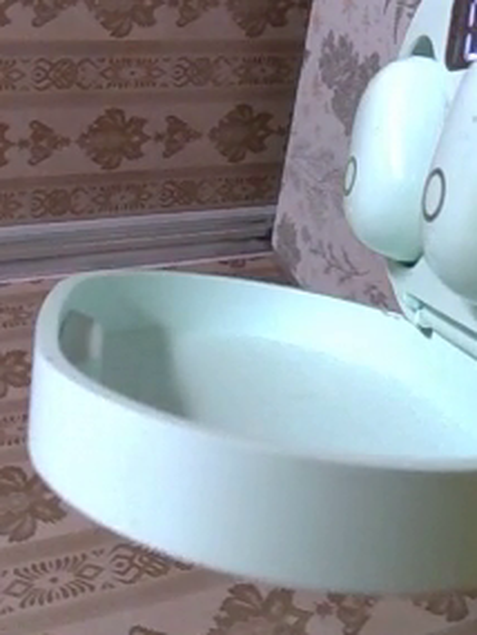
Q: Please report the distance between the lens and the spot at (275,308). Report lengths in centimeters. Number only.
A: 9.6
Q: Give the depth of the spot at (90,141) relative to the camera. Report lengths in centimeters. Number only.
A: 83.6
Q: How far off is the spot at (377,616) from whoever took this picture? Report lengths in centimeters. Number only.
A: 63.0
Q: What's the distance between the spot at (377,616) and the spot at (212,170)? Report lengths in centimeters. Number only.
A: 46.8
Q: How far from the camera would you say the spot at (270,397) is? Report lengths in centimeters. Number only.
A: 8.1
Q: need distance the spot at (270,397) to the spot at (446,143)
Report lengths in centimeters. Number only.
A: 2.9
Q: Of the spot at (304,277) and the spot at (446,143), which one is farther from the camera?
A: spot at (304,277)
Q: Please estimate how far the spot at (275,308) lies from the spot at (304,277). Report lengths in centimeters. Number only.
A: 75.0
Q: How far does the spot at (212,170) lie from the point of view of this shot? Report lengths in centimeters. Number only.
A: 91.0
